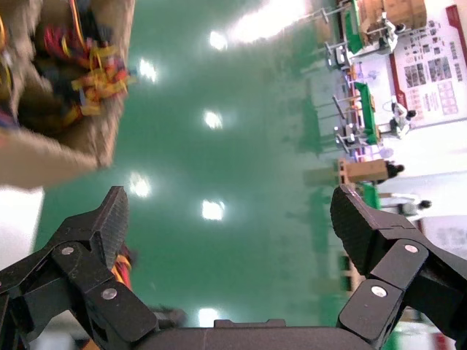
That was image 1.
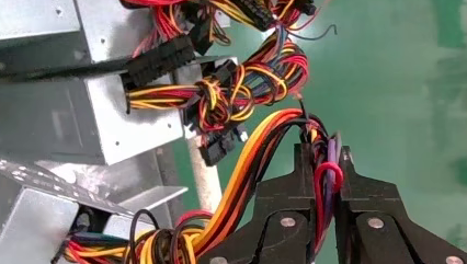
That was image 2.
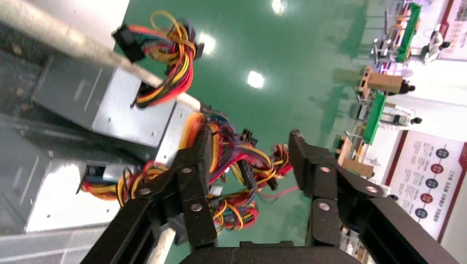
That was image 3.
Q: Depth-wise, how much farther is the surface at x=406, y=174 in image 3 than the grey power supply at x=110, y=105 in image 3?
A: Roughly 4.89 metres.
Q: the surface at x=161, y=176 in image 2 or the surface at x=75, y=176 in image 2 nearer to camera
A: The surface at x=75, y=176 in image 2 is closer to the camera.
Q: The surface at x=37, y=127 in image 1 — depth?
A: I'd estimate 0.35 metres.
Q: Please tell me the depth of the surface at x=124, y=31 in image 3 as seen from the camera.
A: I'd estimate 0.26 metres.
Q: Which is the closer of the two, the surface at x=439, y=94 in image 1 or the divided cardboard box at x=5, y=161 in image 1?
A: The divided cardboard box at x=5, y=161 in image 1 is closest.
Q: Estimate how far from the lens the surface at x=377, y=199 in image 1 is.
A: 5.13 metres, roughly.
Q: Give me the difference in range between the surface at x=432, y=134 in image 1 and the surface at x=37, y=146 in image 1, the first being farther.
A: Around 5.57 metres deeper.
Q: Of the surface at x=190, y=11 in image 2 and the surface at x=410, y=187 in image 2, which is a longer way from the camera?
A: the surface at x=410, y=187 in image 2
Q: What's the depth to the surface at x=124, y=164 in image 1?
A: Around 1.75 metres.
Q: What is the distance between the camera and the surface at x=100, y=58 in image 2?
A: Approximately 0.36 metres.
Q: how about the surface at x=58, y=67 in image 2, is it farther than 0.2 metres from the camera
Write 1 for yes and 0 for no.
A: 1
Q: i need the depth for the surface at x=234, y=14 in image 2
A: The depth is 0.39 metres.
